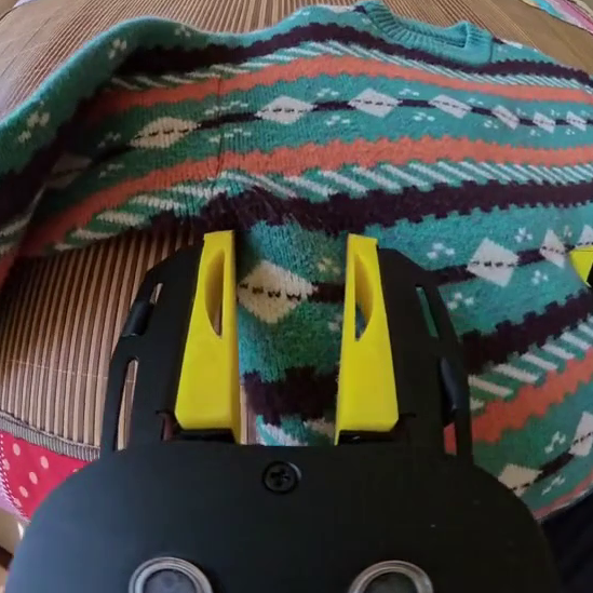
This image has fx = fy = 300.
[request] Straight-line distance, the spot at pixel (58, 369) to the spot at pixel (231, 26) in inches?
[reply] 21.8
[request] Straight-line distance, the spot at pixel (58, 348) to the spot at pixel (110, 328) in inches?
[reply] 2.4
[request] Straight-line distance, the spot at pixel (537, 37) to the spot at pixel (94, 308) in inches?
[reply] 44.2
[request] What depth does the camera see the spot at pixel (58, 348) at in inches?
[reply] 9.2
